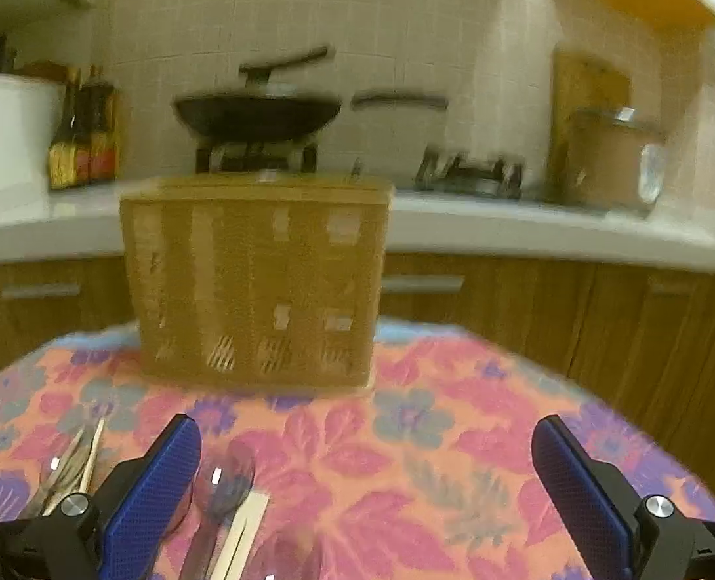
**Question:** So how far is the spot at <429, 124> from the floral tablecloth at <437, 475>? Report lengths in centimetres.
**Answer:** 94.4 centimetres

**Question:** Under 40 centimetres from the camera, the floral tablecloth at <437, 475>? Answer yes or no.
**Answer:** yes

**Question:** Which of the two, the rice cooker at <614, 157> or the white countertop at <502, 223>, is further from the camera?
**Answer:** the rice cooker

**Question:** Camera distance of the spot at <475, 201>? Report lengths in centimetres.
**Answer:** 51.3 centimetres

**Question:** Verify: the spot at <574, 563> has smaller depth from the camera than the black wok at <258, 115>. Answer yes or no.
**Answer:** yes

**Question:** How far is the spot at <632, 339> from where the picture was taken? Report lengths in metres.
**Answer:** 0.591 metres

